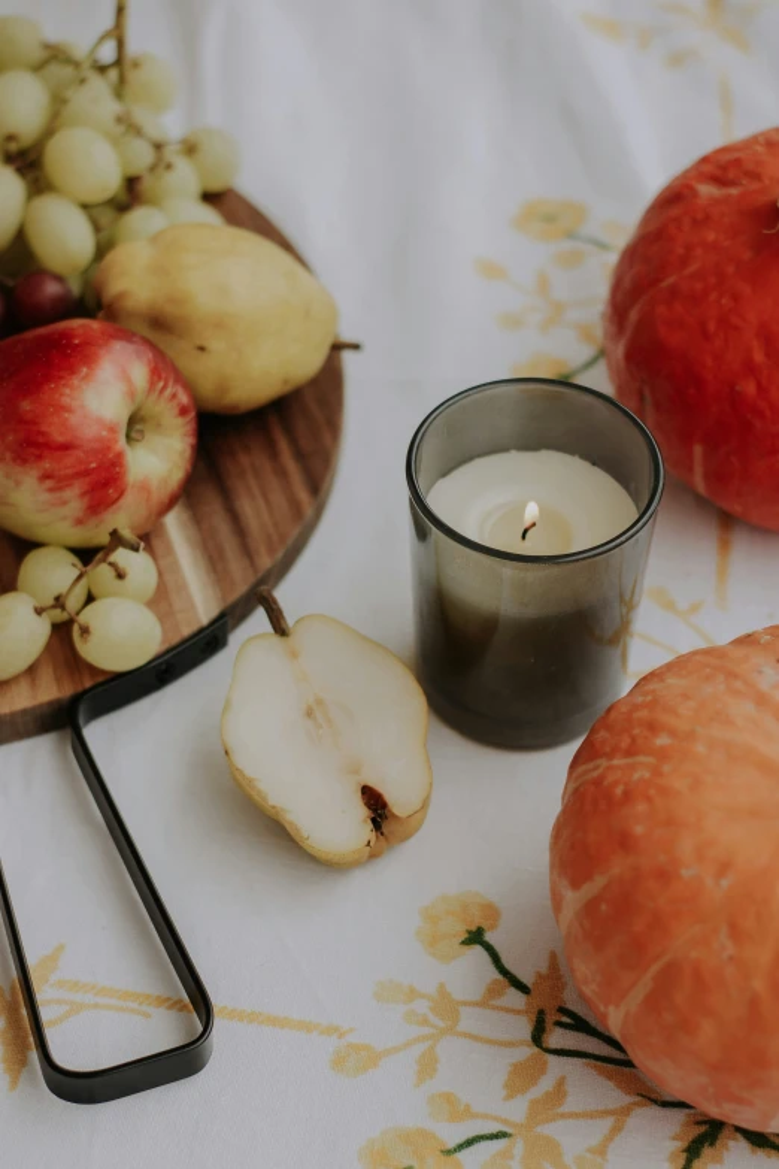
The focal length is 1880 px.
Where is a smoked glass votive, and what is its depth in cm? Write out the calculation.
Position in the image: (520, 602)
Edge pixels: (514, 745), (540, 381)
Span in pixels = sqrt((540 - 514)**2 + (745 - 381)**2) = 365 px
True span ~ 11.0 cm
Depth = focal length * true span / span in pixels = 1880 * 11.0 / 365 = 56.7 cm
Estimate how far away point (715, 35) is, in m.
0.84
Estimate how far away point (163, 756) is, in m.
0.59
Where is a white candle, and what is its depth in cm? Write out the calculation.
Position in the image: (533, 502)
Edge pixels: (427, 496), (636, 509)
Span in pixels = sqrt((636 - 427)**2 + (509 - 496)**2) = 209 px
True span ~ 6.4 cm
Depth = focal length * true span / span in pixels = 1880 * 6.4 / 209 = 57.6 cm
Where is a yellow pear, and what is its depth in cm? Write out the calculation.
Position in the image: (330, 738)
Edge pixels: (261, 597), (384, 848)
Span in pixels = sqrt((384 - 261)**2 + (848 - 597)**2) = 280 px
True span ~ 8.2 cm
Depth = focal length * true span / span in pixels = 1880 * 8.2 / 280 = 55.1 cm
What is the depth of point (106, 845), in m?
0.57
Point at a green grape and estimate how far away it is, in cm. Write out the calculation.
Position in the image: (117, 633)
Edge pixels: (73, 632), (161, 636)
Span in pixels = sqrt((161 - 73)**2 + (636 - 632)**2) = 88 px
True span ~ 2.7 cm
Depth = focal length * true span / span in pixels = 1880 * 2.7 / 88 = 57.7 cm
